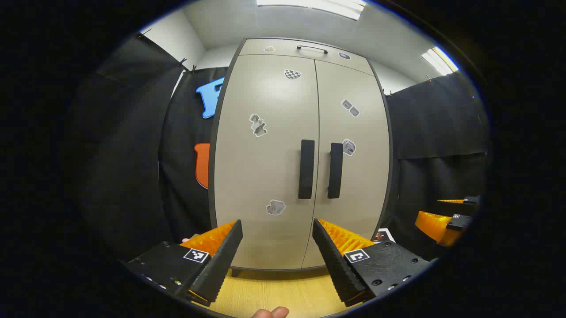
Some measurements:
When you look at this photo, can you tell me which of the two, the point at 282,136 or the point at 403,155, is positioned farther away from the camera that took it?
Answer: The point at 403,155
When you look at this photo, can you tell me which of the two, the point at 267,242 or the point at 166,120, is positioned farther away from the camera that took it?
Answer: The point at 166,120
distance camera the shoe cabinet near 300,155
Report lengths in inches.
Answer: About 12.6 in
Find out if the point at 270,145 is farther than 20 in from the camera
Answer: No
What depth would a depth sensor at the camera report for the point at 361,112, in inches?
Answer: About 13.2 in
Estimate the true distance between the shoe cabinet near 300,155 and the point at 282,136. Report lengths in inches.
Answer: About 2.5 in
